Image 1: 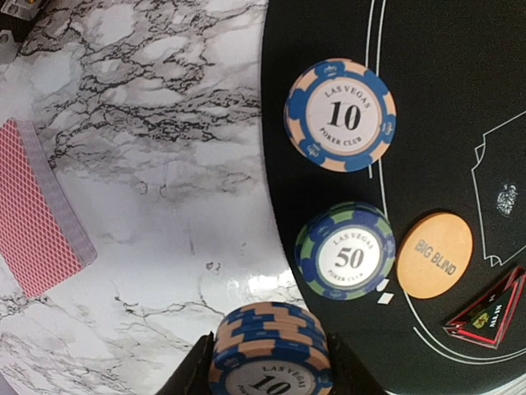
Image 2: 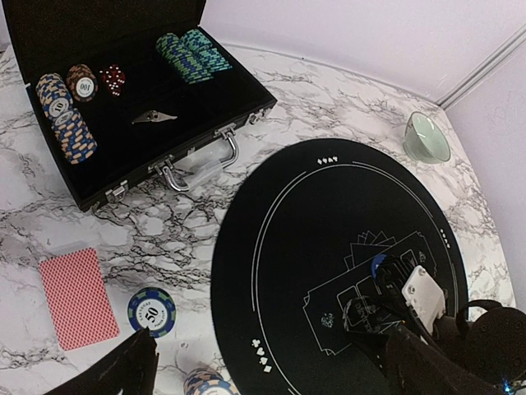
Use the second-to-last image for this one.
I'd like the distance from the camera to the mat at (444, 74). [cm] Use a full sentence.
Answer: The distance from the camera to the mat at (444, 74) is 10.5 centimetres.
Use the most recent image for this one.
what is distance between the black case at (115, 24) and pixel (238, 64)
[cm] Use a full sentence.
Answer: Between the black case at (115, 24) and pixel (238, 64), the distance is 19.7 centimetres.
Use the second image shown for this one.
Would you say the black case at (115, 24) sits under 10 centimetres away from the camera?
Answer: no
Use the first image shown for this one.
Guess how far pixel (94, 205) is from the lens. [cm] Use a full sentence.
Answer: Pixel (94, 205) appears at a camera distance of 12.3 centimetres.
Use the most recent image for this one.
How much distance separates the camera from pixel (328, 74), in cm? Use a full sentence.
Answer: From the lens, pixel (328, 74) is about 53.2 centimetres away.
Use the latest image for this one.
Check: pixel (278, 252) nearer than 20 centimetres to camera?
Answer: no
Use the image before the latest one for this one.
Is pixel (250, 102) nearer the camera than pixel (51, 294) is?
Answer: yes
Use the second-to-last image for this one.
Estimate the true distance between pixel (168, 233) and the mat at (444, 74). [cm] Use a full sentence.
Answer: The estimated distance from the mat at (444, 74) to pixel (168, 233) is 15.4 centimetres.
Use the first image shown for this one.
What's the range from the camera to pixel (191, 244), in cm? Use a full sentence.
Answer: The range from the camera to pixel (191, 244) is 12.9 centimetres.
